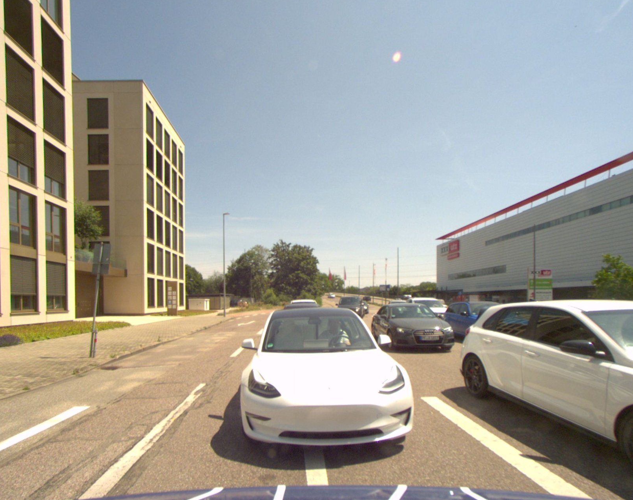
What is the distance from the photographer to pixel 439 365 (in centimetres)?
878

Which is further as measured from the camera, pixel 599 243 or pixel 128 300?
pixel 599 243

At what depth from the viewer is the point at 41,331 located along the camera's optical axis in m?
15.4

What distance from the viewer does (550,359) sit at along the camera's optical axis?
158 inches

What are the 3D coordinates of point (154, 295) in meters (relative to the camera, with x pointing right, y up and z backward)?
(-17.41, -4.85, -36.08)

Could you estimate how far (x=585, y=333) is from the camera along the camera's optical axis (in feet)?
12.4

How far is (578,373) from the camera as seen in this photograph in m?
3.56

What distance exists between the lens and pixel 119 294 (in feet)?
109

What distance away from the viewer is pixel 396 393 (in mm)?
3603

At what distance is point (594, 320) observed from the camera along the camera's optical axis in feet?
13.4

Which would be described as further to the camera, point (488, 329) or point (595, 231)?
point (595, 231)

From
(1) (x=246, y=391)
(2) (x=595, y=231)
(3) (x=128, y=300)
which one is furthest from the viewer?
(2) (x=595, y=231)

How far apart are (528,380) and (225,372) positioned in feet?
20.8

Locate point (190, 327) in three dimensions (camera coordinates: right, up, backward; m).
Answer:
(-8.50, -5.10, -22.45)

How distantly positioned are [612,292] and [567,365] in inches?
1864

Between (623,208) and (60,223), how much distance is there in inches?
3837

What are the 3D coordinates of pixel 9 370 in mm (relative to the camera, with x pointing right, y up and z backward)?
(-8176, -3139, -8305)

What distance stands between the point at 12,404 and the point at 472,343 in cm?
821

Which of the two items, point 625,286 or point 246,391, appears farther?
point 625,286

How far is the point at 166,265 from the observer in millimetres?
39729

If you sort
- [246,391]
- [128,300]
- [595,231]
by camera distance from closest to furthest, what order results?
[246,391] < [128,300] < [595,231]

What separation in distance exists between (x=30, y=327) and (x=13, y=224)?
552 centimetres

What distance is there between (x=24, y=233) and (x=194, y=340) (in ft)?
51.3
